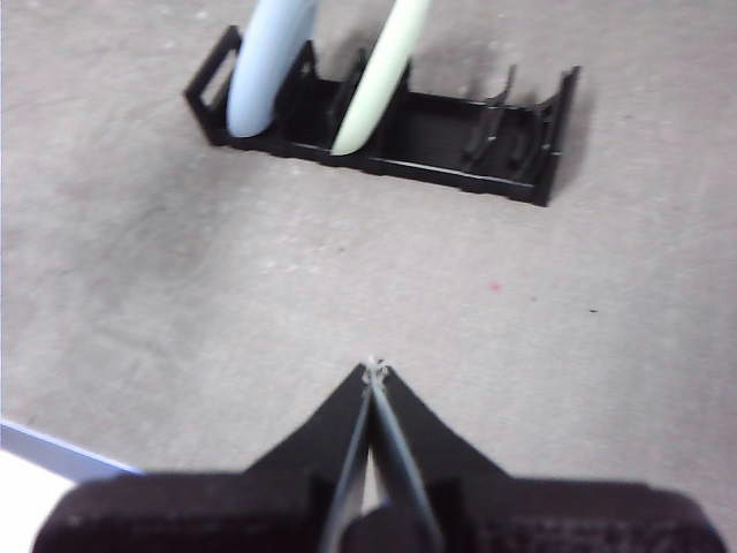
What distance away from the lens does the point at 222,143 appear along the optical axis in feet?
2.04

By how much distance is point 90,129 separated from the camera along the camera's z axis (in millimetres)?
660

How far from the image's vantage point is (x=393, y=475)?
98 mm

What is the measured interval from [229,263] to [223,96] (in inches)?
8.13

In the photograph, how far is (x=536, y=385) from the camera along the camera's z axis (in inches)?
17.61

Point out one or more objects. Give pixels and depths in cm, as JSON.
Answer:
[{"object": "green plate", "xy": [380, 75], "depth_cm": 44.1}, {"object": "rack", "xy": [461, 138], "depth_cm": 57.8}, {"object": "blue plate", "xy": [267, 63], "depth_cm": 48.5}]

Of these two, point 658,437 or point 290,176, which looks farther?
point 290,176

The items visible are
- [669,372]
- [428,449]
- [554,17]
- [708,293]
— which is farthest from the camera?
[554,17]

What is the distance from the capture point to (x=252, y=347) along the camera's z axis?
494 mm

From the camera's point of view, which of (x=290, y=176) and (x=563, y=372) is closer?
(x=563, y=372)

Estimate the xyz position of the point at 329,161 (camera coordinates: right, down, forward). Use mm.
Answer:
(-54, -128, 587)

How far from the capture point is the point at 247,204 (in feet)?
1.89

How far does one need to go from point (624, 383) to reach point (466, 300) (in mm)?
150

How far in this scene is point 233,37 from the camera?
606mm

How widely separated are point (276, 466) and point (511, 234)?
471 millimetres

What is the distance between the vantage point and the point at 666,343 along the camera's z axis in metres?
0.45

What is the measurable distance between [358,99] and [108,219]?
0.33m

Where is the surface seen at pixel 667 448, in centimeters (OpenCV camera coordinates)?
(22.9, 13.8, 41.3)
